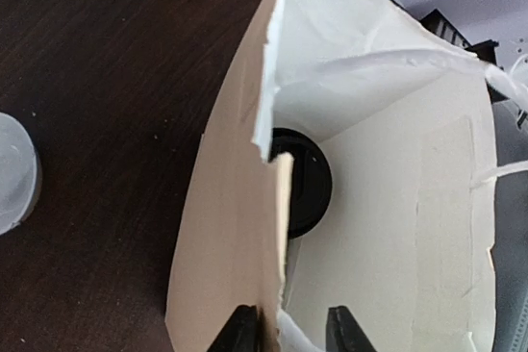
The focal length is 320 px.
1. How far apart are the jaw tips and the white bowl at (6,164)? Use a full sentence.
The distance from the fingertips to the white bowl at (6,164) is 0.34 m.
